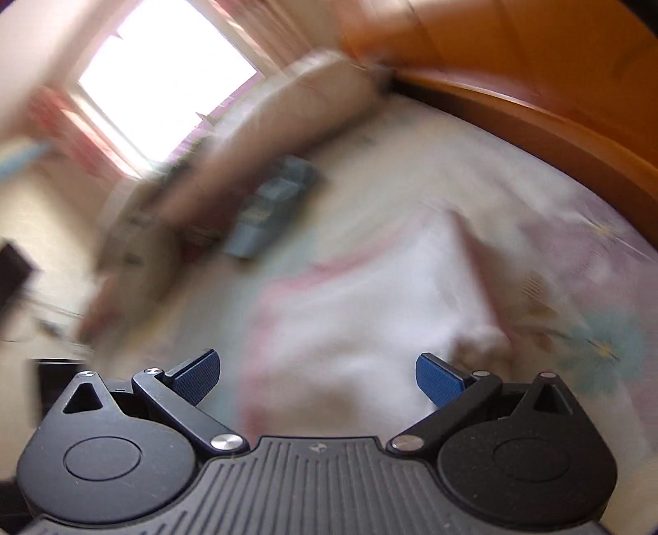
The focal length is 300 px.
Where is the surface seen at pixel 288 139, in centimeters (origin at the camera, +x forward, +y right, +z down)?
(74.6, -7.9, -37.8)

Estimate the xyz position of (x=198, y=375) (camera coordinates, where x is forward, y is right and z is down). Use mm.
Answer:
(108, -46, 36)

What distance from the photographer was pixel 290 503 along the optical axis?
42 millimetres

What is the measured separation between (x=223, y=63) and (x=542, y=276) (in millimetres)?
2728

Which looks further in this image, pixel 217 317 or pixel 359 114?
pixel 359 114

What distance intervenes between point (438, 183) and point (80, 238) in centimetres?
302.7

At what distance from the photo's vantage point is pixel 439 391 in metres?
0.105

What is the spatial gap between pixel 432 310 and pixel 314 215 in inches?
14.64

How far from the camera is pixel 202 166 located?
816mm

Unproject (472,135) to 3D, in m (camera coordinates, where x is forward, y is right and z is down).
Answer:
(0.366, 0.223, -0.212)

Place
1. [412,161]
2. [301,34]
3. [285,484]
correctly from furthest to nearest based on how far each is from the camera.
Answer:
[301,34]
[412,161]
[285,484]

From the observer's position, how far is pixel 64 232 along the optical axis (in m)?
2.059

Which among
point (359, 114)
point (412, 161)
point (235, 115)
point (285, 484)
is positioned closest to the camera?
point (285, 484)

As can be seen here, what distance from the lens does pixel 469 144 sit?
1.170 ft

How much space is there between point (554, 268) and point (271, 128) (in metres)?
0.746

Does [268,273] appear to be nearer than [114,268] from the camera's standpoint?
Yes

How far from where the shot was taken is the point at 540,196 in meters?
0.226

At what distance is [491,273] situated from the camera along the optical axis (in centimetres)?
22.0

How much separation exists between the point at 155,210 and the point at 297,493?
1.025m

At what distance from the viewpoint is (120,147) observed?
2.263 m

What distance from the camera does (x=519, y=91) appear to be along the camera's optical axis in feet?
0.738

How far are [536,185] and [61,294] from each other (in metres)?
2.801

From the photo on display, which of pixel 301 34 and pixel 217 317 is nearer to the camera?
pixel 217 317
